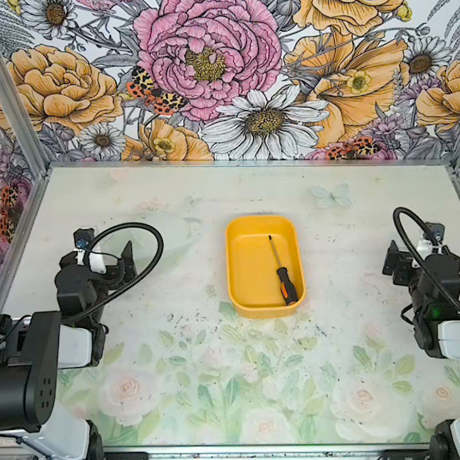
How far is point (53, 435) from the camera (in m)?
0.550
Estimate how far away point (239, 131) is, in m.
1.205
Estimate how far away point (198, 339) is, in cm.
91.7
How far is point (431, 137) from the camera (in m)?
1.227
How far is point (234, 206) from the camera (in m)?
1.139
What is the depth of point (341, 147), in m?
1.255
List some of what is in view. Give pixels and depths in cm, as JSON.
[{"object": "orange black screwdriver", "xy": [290, 297], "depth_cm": 94.9}, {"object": "yellow plastic bin", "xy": [253, 285], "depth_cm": 98.4}]
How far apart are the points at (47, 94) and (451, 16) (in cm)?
96.4
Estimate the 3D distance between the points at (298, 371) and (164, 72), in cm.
73.5
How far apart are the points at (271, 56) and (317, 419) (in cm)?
77.5
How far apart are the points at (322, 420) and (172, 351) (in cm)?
31.8
